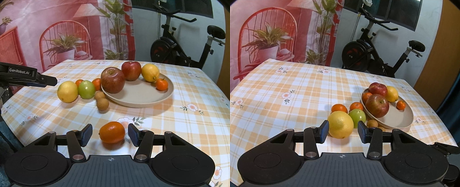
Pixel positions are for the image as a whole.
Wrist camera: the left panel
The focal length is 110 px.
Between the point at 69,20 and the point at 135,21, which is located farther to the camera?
the point at 135,21

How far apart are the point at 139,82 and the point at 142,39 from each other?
4.549ft

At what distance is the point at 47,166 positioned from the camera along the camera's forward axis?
0.043 metres

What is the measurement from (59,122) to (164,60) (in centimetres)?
138.6

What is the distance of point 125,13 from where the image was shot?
76.6cm

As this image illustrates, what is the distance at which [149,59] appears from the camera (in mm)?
1547

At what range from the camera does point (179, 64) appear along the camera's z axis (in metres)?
1.022

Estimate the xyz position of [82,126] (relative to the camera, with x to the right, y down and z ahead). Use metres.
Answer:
(-0.057, 0.052, 0.206)

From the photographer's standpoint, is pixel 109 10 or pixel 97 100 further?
pixel 109 10

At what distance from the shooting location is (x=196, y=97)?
236 millimetres

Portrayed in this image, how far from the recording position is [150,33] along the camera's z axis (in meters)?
1.293

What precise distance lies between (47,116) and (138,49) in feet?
5.075

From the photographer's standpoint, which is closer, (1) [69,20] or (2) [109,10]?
(1) [69,20]

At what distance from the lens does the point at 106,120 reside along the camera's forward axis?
0.705 feet

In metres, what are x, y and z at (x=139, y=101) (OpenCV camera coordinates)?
(0.068, 0.001, 0.245)

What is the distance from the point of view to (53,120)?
0.226 metres

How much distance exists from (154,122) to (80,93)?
18.7cm
